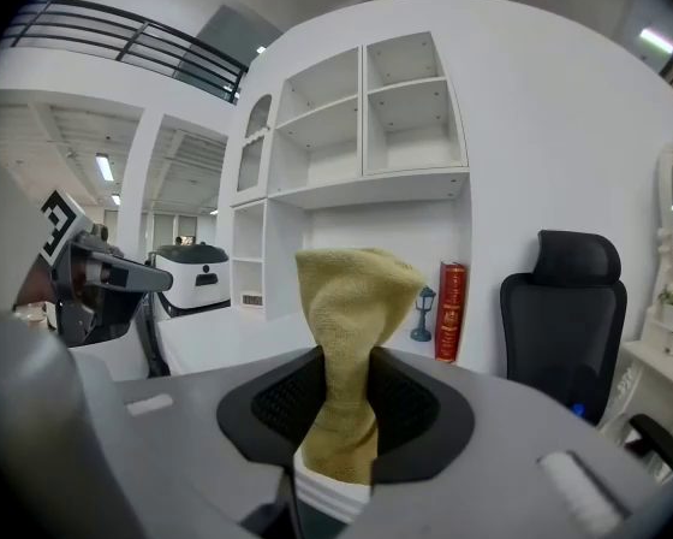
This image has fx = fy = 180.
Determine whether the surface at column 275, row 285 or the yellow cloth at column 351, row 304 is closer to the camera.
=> yellow cloth at column 351, row 304
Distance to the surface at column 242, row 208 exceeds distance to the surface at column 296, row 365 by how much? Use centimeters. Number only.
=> 69.7
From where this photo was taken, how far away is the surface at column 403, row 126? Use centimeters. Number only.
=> 58.3
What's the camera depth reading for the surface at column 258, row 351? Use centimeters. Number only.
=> 48.8
